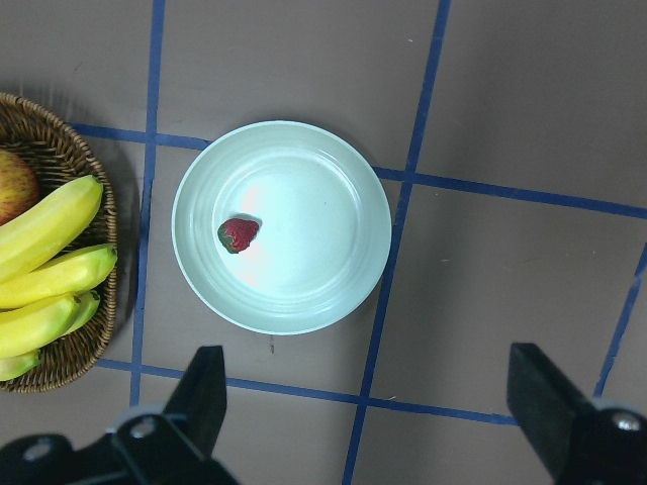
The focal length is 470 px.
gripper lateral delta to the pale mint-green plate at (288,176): 0.06 meters to the left
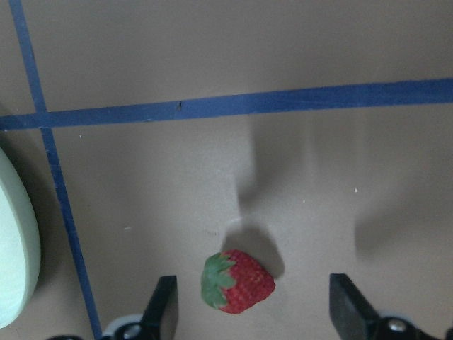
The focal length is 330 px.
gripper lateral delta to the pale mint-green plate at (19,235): 0.14 meters to the left
